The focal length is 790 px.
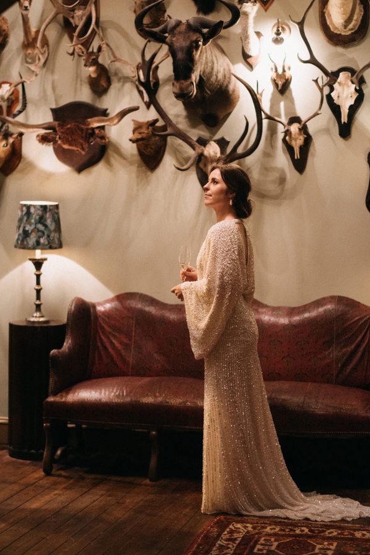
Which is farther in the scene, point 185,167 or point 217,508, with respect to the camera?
point 185,167

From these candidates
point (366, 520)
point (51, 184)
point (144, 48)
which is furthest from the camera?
point (51, 184)

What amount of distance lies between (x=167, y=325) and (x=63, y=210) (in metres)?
1.18

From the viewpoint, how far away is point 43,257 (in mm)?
5468

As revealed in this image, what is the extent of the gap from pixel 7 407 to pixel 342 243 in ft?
8.81

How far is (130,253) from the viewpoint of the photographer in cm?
558

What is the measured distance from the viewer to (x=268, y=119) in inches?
203

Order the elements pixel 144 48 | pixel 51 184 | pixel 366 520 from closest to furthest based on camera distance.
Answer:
pixel 366 520 < pixel 144 48 < pixel 51 184

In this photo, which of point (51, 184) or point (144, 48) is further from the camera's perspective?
point (51, 184)

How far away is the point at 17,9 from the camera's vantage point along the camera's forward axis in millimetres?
5761

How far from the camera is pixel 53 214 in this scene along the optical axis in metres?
5.32

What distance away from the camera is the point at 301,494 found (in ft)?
13.8

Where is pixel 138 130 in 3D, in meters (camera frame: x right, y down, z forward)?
(-0.32, -1.01, 5.43)

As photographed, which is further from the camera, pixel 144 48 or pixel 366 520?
pixel 144 48

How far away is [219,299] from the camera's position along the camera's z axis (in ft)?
13.3

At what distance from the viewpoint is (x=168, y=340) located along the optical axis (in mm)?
5263

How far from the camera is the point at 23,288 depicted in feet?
19.1

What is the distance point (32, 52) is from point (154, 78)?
95 centimetres

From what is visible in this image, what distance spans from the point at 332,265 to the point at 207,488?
184 centimetres

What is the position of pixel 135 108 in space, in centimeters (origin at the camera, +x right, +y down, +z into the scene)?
(-33, -111, 517)

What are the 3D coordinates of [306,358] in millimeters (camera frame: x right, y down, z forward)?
(772, 517, 5004)

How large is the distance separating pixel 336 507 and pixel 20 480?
190cm

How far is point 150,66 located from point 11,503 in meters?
2.75
